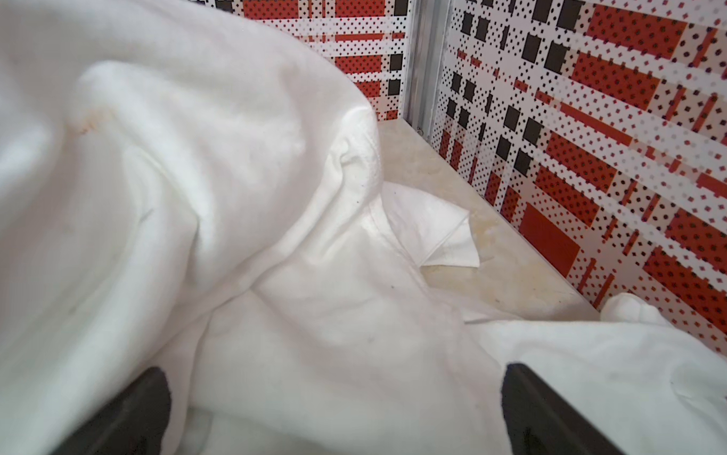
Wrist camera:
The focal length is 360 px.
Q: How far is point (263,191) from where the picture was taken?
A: 5.0 in
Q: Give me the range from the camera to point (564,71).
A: 12.3 in
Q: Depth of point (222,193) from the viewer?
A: 4.3 in
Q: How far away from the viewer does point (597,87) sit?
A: 11.4 in
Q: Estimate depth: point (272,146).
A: 5.1 in
